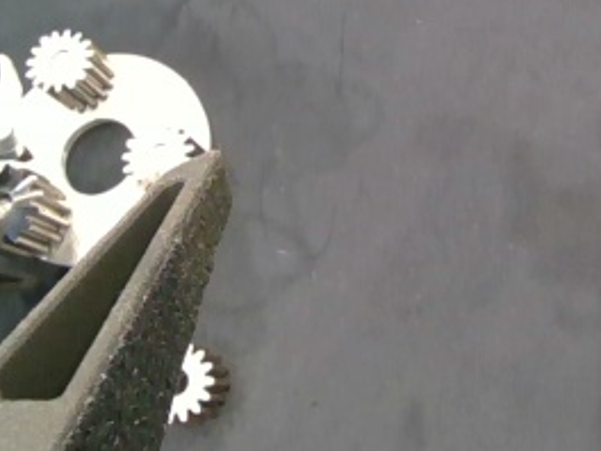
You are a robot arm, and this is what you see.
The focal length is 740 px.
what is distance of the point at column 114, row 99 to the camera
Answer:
~0.498 meters
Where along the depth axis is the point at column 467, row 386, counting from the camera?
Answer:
~0.395 meters
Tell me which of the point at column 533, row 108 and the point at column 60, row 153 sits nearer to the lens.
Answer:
the point at column 533, row 108
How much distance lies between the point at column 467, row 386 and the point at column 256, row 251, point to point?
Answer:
~0.147 meters
